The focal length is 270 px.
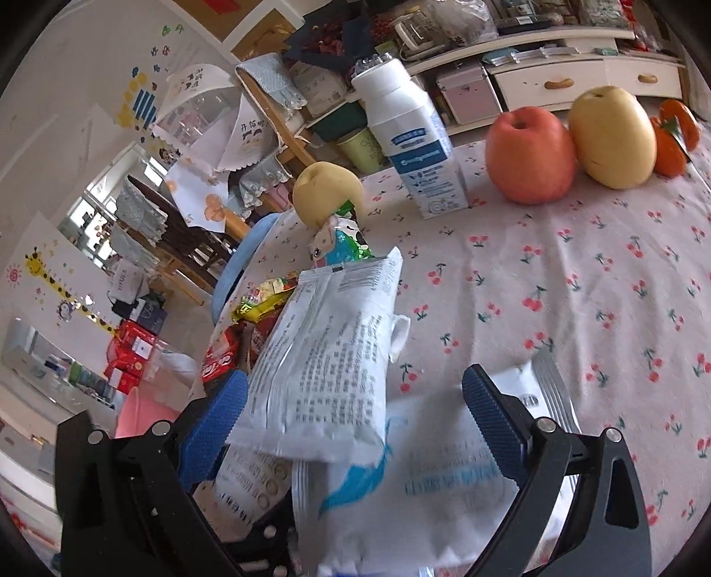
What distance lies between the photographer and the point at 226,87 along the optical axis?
0.848m

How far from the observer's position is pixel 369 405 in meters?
0.108

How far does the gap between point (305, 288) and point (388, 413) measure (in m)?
0.107

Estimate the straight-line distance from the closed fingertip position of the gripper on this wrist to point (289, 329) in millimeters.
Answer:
56

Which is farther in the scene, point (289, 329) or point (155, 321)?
point (155, 321)

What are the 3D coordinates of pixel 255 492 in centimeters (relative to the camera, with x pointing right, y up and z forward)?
(-6.5, -12.5, 13.1)

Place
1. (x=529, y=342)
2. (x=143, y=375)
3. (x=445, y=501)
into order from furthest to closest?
1. (x=143, y=375)
2. (x=529, y=342)
3. (x=445, y=501)

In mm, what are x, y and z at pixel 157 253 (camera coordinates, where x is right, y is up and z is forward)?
(-1222, 247, 1333)

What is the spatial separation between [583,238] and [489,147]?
9.5 centimetres

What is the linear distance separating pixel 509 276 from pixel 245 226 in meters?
1.403

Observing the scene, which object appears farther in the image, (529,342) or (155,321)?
(155,321)

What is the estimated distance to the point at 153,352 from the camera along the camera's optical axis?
7.674 ft

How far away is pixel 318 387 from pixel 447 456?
64mm

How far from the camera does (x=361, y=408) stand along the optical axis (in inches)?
4.17

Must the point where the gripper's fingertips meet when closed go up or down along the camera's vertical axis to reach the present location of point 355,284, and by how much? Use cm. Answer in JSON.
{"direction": "up", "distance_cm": 4.2}

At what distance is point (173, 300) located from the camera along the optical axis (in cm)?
277.9

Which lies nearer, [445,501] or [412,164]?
[445,501]

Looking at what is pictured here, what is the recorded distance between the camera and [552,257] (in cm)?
14.4

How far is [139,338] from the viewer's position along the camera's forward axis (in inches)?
89.28

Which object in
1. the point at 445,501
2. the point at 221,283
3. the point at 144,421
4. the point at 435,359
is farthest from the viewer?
the point at 221,283

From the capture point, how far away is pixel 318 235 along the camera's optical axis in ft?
0.850

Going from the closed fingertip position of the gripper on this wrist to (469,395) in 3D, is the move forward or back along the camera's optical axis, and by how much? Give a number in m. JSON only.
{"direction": "back", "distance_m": 0.028}

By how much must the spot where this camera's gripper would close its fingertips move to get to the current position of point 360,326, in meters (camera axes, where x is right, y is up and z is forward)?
(0.000, 0.021, 0.005)

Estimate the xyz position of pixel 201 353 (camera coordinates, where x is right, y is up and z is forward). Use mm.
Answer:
(-991, -380, 1507)

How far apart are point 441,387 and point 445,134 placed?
17.8 cm

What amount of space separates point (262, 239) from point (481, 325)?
1.314ft

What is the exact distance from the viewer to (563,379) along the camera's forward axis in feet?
0.346
